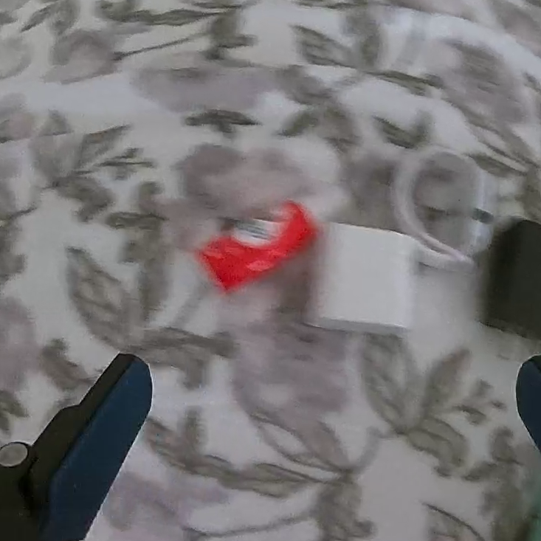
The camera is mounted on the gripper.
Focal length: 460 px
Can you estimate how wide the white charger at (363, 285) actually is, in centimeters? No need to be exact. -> 4 cm
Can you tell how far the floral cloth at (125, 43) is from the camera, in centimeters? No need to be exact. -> 25 cm
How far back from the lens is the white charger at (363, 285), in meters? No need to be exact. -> 0.19 m
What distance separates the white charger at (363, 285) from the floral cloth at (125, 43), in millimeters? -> 208 mm
